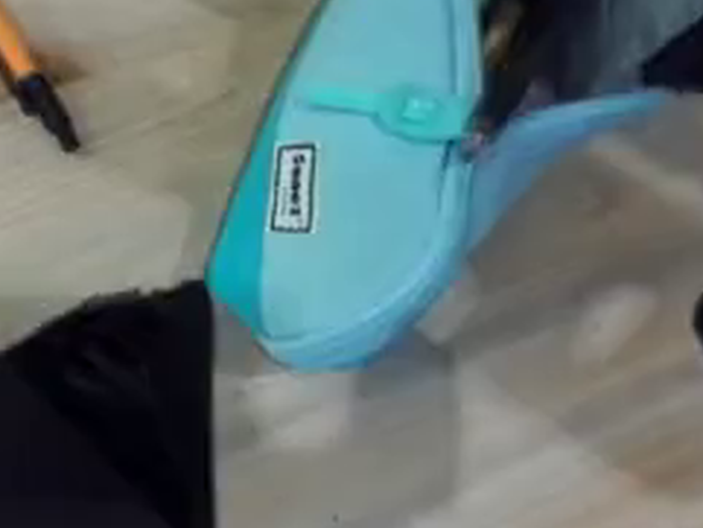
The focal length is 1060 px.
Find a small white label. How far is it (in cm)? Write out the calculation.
Position in the image: (296, 164)
Edge pixels: (291, 232), (296, 145)
Size in the image = √((296 - 291)² + (232 - 145)²) = 87 px
Actual size ≈ 3.3 cm
Depth = focal length × actual size / size in the image = 1060 × 3.3 / 87 = 40.2 cm
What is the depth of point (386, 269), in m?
0.354
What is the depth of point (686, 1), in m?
0.397
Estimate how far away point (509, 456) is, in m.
0.438
